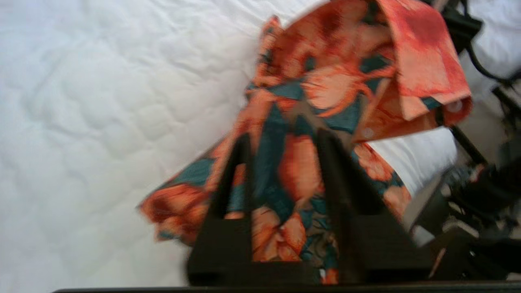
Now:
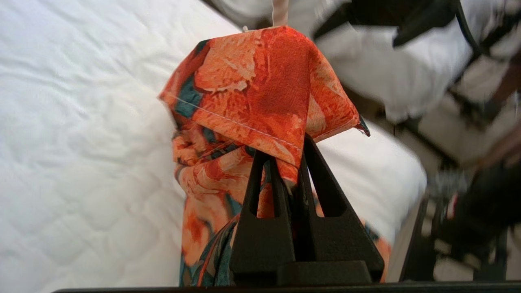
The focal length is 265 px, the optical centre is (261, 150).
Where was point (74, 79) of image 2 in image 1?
out of view
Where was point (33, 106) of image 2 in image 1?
[135, 13]
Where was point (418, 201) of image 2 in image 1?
[442, 170]
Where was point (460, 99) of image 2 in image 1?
[507, 103]
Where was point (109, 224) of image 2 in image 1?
[186, 118]
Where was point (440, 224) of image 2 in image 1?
[462, 187]
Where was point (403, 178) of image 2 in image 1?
[436, 145]
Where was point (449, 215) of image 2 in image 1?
[473, 180]
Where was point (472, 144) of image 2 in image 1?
hidden
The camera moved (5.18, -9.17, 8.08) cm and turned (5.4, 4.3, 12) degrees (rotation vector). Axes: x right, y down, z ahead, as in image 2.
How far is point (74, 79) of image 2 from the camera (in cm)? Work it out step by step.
In image 1: out of view, so can't triangulate
Depth by eye ≈ 50.4 cm
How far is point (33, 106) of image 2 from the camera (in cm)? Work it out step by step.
In image 1: (135, 13)
Lens distortion: small
With the camera's turn undone = (135, 13) rotated by (-5.4, -4.3, -12) degrees = (92, 69)
Disparity in x = 92 - 33 = 59 px
Pixels from centre = 92 - 261 = -169 px
Depth = (focal length × move right - pixels from centre × move ahead) / disparity = (265 × 5.18 - (-169) × 8.08) / 59 = (1372.7 - (-1365.52)) / 59 = 2738.22 / 59 = 46.4 cm
